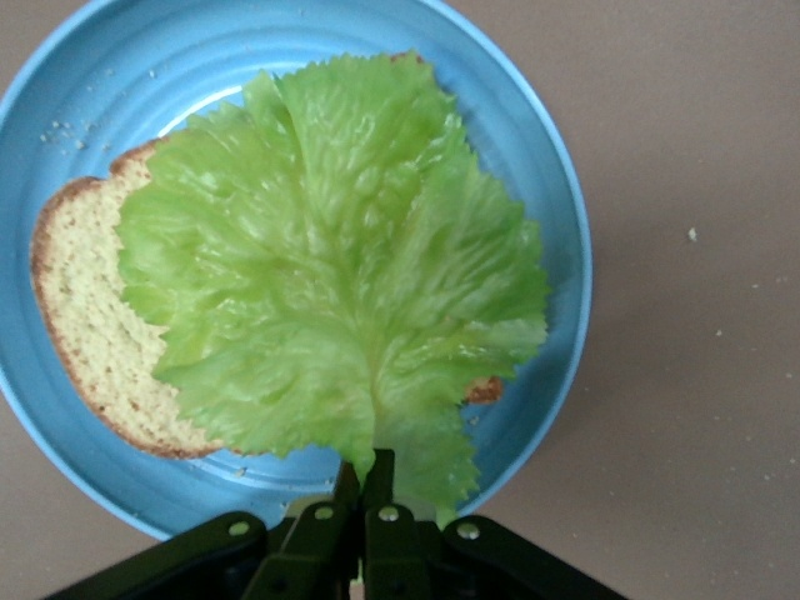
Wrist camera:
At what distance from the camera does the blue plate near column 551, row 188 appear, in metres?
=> 0.154 metres
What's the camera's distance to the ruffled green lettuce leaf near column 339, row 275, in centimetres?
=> 14.2 centimetres
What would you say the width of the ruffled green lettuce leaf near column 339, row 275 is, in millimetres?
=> 131 millimetres
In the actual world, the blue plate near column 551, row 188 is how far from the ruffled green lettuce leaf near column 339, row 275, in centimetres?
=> 7.3 centimetres
